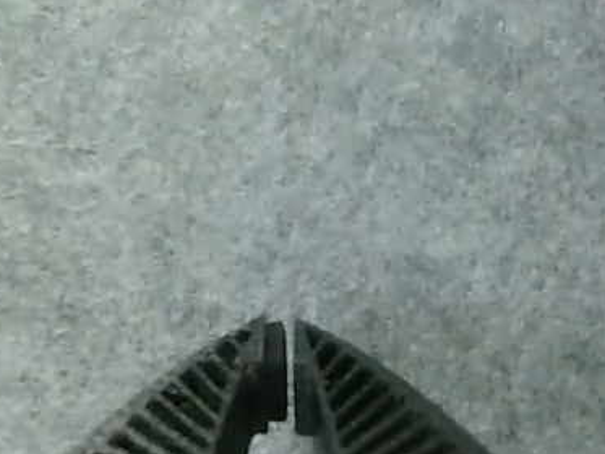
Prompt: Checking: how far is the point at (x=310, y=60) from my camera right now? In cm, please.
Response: I'd estimate 14.9 centimeters.

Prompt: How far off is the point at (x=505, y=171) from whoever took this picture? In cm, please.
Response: 14.4 centimeters from the camera.

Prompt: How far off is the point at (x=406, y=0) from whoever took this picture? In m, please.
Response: About 0.150 meters from the camera.

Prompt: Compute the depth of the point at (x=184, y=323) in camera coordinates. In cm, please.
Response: Roughly 14.3 centimeters.

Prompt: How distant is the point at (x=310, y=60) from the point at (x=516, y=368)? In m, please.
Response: roughly 0.073 meters

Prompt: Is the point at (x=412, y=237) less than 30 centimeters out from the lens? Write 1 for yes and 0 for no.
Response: 1

